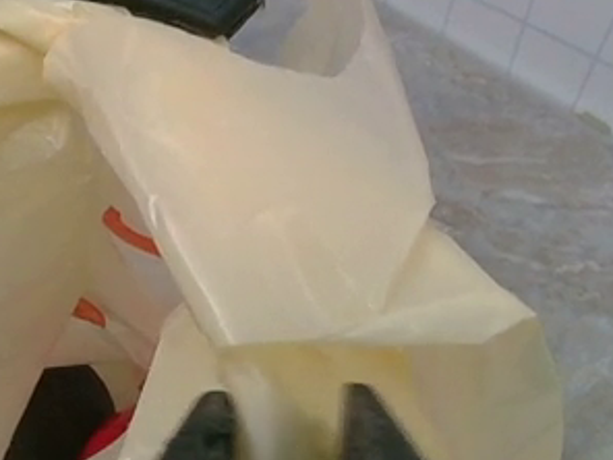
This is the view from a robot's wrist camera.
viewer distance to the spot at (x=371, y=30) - 13.9 cm
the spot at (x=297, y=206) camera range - 10.6 cm
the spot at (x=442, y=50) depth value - 71.9 cm
